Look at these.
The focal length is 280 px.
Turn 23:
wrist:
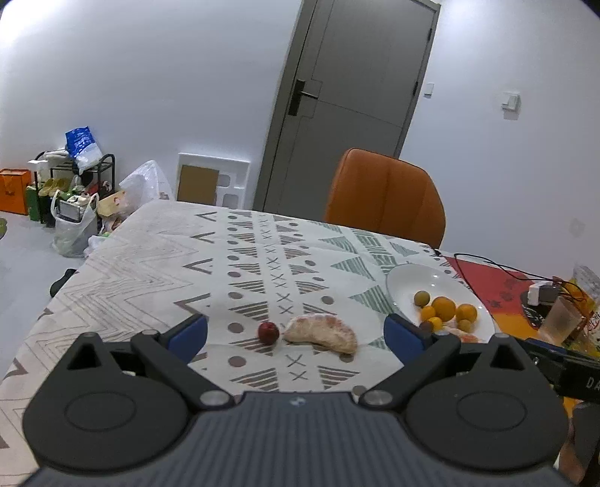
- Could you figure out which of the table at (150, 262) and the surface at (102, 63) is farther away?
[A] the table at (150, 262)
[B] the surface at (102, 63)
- B
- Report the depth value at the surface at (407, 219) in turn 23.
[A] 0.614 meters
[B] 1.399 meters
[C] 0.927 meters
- C
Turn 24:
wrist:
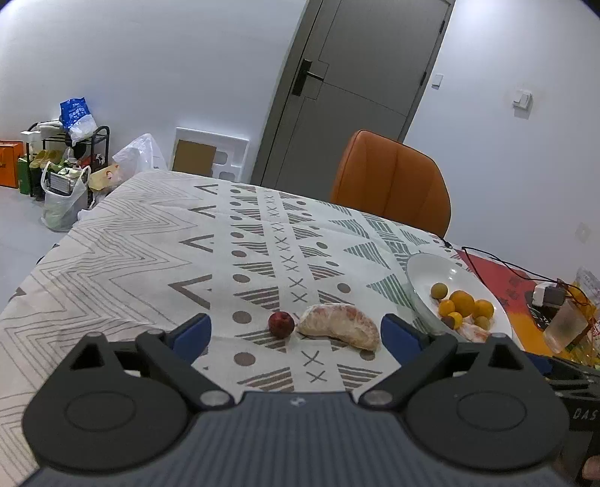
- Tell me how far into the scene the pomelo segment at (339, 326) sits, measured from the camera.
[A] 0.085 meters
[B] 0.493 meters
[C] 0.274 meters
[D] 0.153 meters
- C
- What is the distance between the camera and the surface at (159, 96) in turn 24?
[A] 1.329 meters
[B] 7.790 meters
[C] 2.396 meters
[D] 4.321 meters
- A
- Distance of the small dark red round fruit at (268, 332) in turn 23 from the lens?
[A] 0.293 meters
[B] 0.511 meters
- A
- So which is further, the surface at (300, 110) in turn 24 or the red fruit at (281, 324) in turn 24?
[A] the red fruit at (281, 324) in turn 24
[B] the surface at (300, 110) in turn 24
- B
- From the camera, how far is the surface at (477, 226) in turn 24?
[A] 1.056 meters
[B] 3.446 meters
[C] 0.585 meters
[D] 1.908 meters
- A
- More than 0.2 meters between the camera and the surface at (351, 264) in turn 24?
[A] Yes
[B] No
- A
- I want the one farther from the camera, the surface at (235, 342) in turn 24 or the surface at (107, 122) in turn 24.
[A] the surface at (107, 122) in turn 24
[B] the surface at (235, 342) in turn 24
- A
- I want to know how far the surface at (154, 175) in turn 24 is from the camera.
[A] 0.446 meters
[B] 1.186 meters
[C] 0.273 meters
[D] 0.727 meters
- A
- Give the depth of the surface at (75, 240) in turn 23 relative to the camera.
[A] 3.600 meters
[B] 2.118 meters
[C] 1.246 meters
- C
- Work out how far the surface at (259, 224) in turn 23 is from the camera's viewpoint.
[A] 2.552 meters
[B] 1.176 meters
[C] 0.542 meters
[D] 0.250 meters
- C
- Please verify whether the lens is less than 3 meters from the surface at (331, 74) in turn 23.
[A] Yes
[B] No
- A
